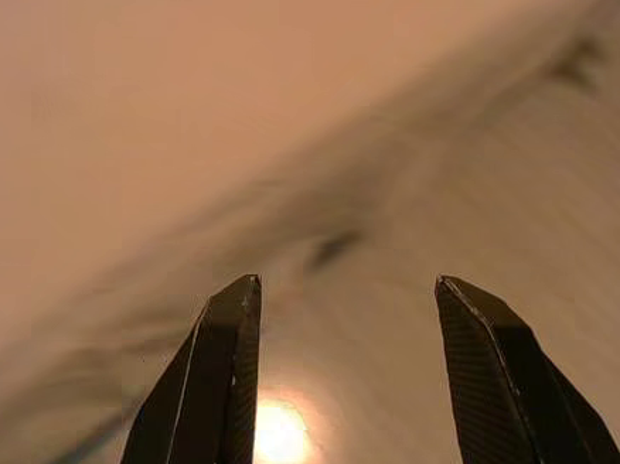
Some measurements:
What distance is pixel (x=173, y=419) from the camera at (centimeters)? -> about 7.4 cm
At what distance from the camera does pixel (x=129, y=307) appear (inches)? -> about 15.6 in
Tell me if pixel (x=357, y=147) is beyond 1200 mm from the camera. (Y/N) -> N
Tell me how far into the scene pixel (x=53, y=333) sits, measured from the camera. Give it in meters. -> about 0.367 m
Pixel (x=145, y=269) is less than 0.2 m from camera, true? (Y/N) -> N
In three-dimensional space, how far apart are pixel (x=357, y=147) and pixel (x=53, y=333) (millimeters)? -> about 290 mm
